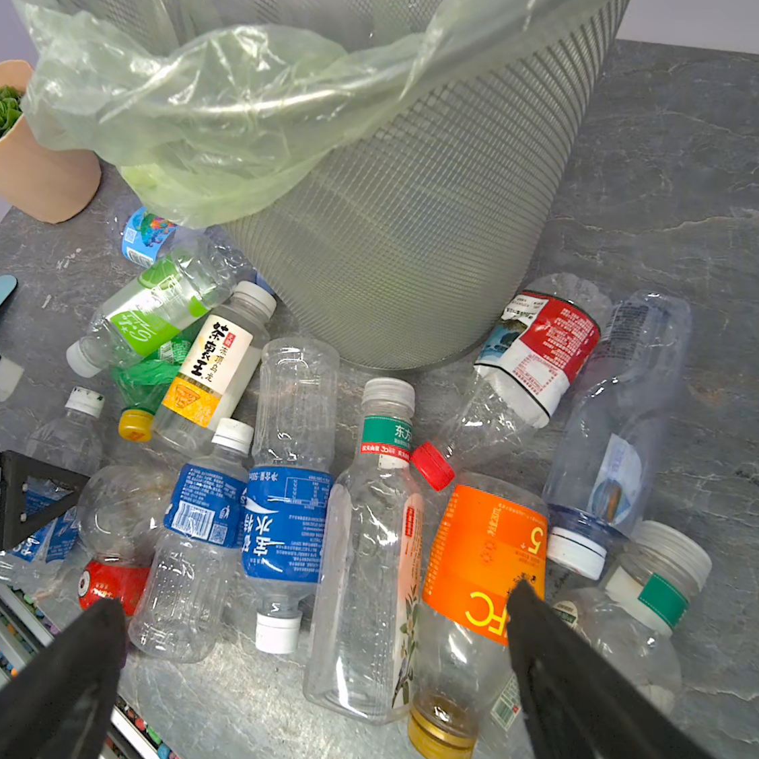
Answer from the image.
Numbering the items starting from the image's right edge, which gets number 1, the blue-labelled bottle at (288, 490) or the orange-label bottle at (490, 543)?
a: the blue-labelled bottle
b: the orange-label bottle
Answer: b
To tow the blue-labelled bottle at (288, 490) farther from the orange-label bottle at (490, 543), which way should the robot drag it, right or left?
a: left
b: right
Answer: a
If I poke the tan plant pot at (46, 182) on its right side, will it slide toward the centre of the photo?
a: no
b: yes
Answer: a
